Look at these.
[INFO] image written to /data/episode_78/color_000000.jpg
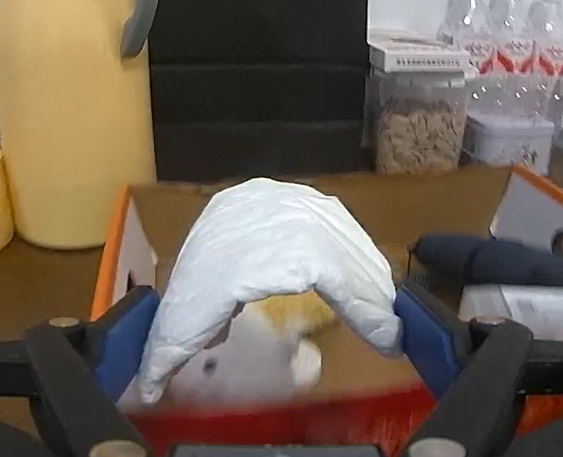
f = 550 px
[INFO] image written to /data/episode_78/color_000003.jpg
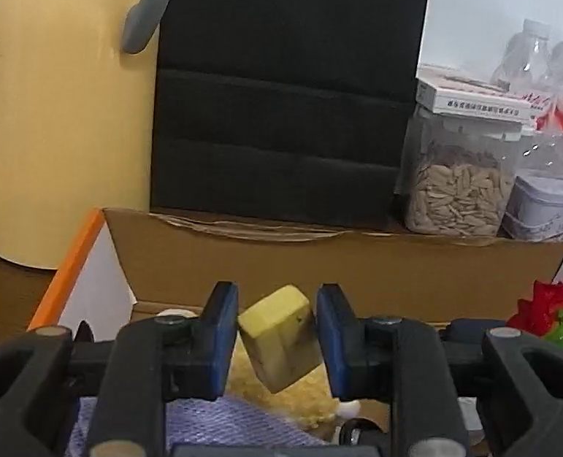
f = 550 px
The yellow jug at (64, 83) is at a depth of 32.0 centimetres.
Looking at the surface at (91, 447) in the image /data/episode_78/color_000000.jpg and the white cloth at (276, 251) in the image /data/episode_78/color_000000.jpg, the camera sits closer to the surface at (91, 447) in the image /data/episode_78/color_000000.jpg.
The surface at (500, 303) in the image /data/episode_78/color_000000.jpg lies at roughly 26.4 centimetres from the camera.
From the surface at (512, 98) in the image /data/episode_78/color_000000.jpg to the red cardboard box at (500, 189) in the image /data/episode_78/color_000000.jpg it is 26.7 centimetres.
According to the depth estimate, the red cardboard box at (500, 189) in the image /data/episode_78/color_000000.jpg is 44.9 centimetres from the camera.
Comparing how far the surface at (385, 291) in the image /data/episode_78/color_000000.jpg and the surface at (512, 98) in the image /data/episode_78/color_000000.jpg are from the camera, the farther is the surface at (512, 98) in the image /data/episode_78/color_000000.jpg.
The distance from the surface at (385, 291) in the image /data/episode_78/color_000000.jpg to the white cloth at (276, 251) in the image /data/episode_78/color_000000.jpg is 3.1 centimetres.
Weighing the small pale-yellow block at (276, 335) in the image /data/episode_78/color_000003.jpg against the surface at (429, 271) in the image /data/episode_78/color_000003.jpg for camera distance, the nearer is the small pale-yellow block at (276, 335) in the image /data/episode_78/color_000003.jpg.
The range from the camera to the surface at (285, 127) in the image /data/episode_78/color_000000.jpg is 57.1 centimetres.
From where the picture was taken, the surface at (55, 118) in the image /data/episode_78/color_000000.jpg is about 39.6 centimetres away.
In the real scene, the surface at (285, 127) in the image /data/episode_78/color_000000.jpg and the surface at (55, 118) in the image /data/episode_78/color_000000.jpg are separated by 25.3 centimetres, point to point.
